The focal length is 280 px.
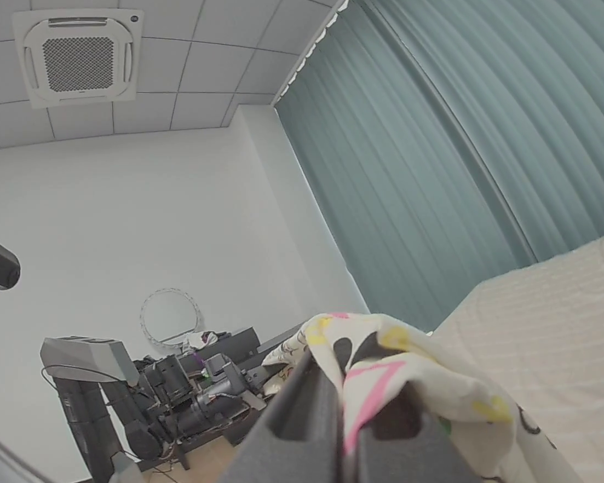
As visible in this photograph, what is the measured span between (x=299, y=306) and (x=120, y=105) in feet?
8.611

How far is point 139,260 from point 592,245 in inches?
124.04

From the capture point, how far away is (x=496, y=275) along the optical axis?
1656mm

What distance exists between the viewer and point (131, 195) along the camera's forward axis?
253.6 centimetres

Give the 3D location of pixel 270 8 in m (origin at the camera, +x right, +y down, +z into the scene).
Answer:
(-0.312, -1.865, 1.822)

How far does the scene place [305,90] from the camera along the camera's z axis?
267.0 centimetres

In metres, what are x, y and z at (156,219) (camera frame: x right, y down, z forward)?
(-1.388, -0.165, 2.586)

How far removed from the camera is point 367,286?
2.711 meters

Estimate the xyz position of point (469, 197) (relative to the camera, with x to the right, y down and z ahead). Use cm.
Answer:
(111.0, -25.6, 166.5)

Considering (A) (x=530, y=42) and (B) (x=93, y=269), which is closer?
(A) (x=530, y=42)

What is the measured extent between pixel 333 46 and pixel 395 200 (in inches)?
60.60

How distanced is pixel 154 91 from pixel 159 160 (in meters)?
0.732

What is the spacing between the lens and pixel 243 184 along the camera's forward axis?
312.6 centimetres

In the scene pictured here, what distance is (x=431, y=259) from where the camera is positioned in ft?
6.757

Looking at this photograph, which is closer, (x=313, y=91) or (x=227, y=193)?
(x=313, y=91)

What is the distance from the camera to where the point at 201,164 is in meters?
2.980

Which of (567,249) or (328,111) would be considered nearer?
(567,249)

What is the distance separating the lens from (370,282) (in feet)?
8.727

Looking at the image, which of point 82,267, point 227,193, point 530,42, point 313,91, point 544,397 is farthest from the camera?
point 227,193

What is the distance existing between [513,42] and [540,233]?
116.3 cm

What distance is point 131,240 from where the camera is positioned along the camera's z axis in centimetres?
242.6

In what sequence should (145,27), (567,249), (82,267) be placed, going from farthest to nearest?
1. (82,267)
2. (145,27)
3. (567,249)

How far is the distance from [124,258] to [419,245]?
2.497 metres
